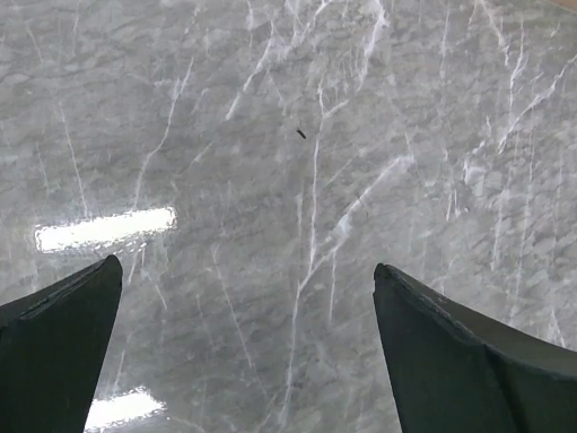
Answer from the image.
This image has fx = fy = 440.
how far is it the surface at (x=433, y=241) to the surface at (x=247, y=257)
Answer in centimeters. Number only.
16.7

The surface at (x=383, y=300) — depth (centimeters)? Number only.
14.1

What's the distance between the surface at (x=399, y=201) and the surface at (x=191, y=184) (centimeters)? Number only.
18.0

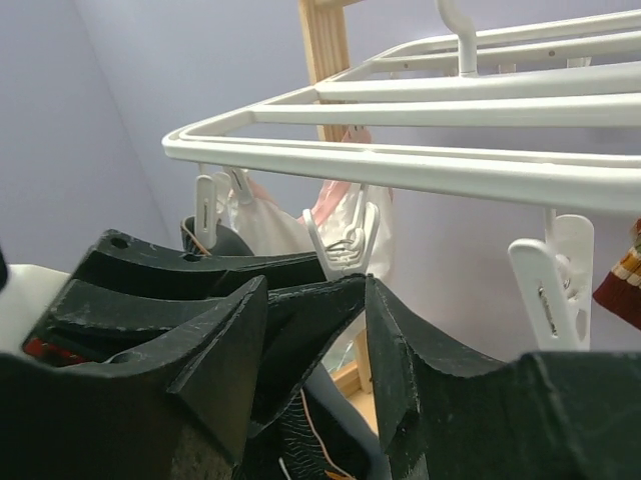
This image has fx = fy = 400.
how far is it the surface at (x=63, y=361) to the surface at (x=123, y=148)
Answer in centimeters. Number only.
90.6

The surface at (x=246, y=236) — depth (centimeters)? Number only.
29.0

What's the distance between the surface at (x=470, y=121) and the surface at (x=178, y=37) (centimeters)? Number only.
69.3

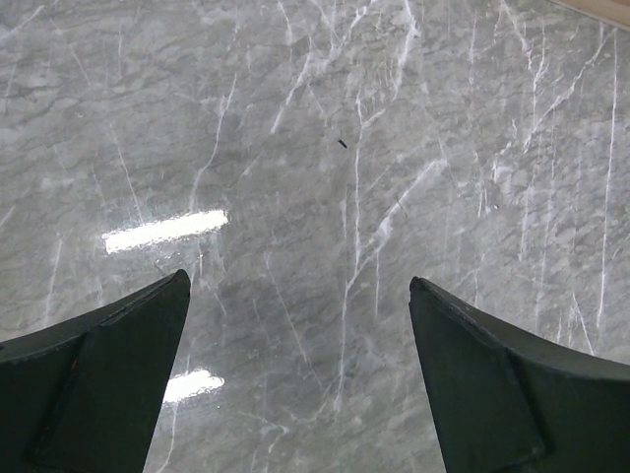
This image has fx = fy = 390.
how far is it the surface at (x=565, y=372) to the surface at (x=313, y=285)
Answer in centimeters. Number only.
27.5

The surface at (x=565, y=372) — depth (centimeters)? Number only.
6.1

What's the distance between the surface at (x=479, y=340) and the surface at (x=433, y=98) (centimeters)? Number only.
33.3

